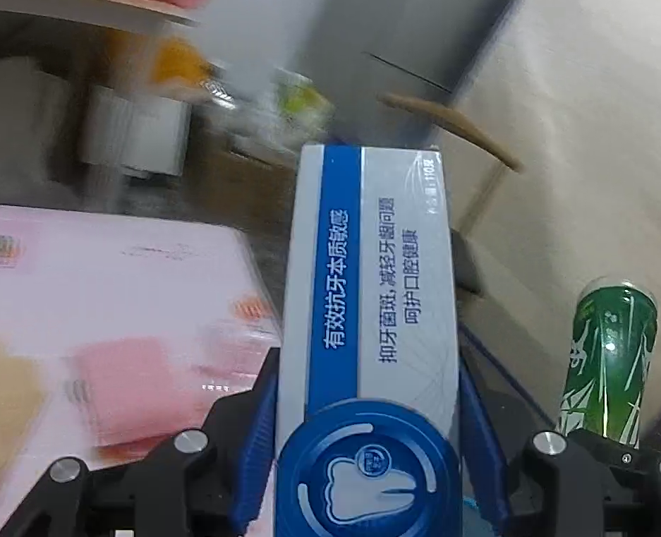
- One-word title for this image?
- Toothpaste
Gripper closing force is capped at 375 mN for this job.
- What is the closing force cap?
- 375 mN
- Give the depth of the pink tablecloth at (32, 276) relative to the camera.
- 38.2 centimetres
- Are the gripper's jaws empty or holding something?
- They are holding something.
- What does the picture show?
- A gripper holds a white and blue toothpaste box with Chinese text, beside a pale pink surface and a green can, in a cluttered room.
